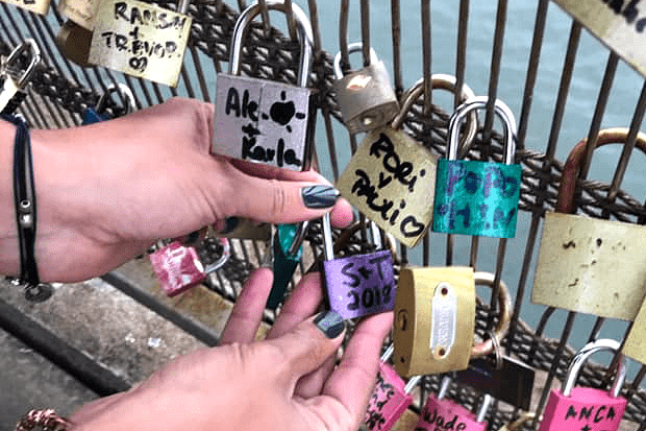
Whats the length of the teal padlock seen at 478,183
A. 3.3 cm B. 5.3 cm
B.
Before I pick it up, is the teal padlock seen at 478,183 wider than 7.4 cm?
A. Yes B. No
B.
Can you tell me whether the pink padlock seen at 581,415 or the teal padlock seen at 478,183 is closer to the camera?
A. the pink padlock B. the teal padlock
B.
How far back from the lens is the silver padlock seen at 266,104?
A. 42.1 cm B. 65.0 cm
A.
